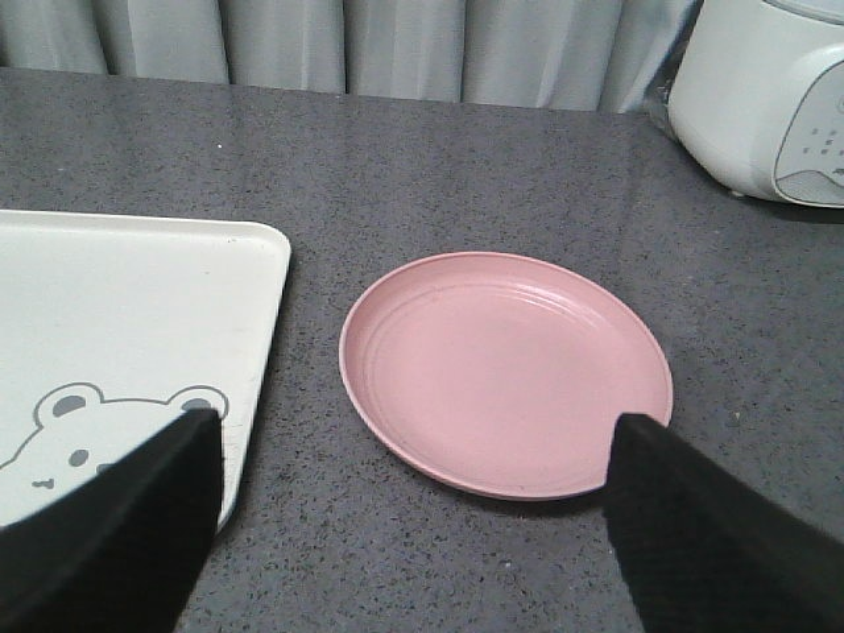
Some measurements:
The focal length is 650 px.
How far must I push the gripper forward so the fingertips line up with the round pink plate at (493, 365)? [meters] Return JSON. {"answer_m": 0.266}
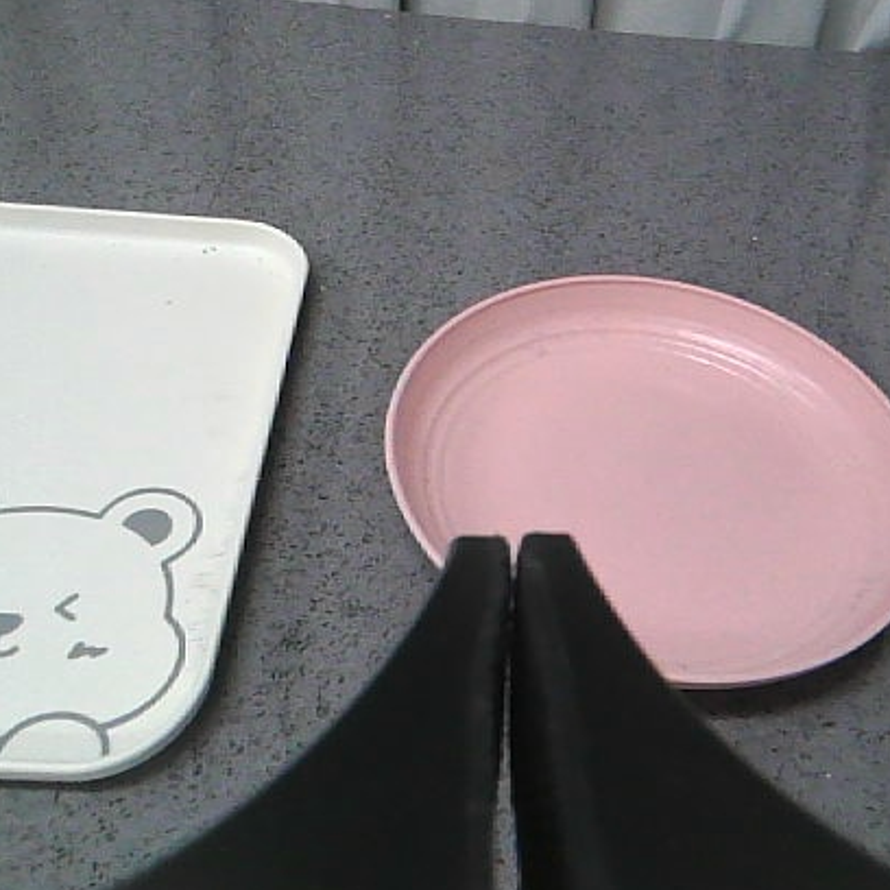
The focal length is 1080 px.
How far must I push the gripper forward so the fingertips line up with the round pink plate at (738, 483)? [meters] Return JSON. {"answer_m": 0.259}
